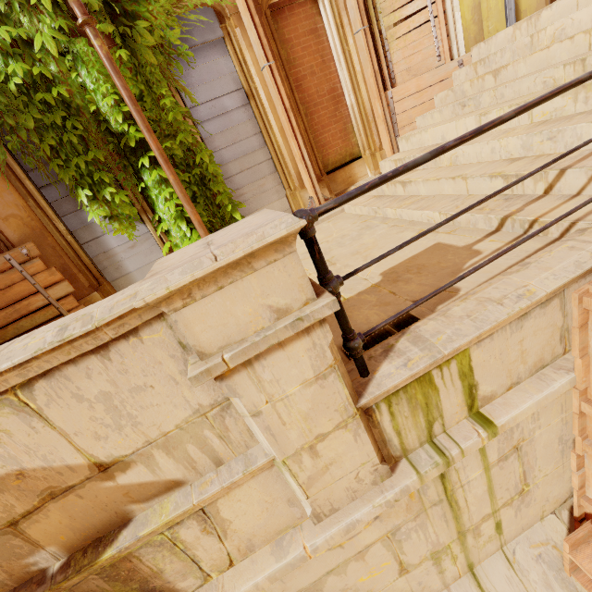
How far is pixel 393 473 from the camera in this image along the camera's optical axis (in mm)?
1853

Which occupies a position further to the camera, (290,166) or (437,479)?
(290,166)

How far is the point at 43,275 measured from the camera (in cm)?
523

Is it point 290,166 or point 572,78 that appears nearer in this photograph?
point 572,78

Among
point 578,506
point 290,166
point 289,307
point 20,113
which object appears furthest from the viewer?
point 290,166

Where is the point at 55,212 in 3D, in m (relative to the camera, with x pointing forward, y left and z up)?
(5.28, 4.28, 1.49)

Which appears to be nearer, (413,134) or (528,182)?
(528,182)

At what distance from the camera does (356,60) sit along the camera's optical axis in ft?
20.7

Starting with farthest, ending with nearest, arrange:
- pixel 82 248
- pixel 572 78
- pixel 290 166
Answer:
pixel 290 166, pixel 82 248, pixel 572 78

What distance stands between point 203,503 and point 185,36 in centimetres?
676

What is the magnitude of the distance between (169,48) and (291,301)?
20.0 ft

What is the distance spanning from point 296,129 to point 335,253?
137 inches

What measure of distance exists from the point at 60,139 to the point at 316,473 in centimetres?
599

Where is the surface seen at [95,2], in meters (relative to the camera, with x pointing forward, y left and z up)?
(4.42, 2.99, 4.39)

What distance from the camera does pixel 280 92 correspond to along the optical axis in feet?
18.9

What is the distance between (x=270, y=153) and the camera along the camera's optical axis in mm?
6320

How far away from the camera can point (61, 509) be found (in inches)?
53.9

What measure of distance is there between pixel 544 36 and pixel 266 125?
14.8ft

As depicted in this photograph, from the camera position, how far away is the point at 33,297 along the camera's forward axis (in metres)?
5.27

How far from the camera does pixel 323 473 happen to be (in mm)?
1653

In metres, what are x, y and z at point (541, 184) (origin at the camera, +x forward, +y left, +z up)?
(2.71, -2.25, 1.02)

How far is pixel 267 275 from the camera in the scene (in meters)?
1.20

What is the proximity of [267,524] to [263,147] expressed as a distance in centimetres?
643
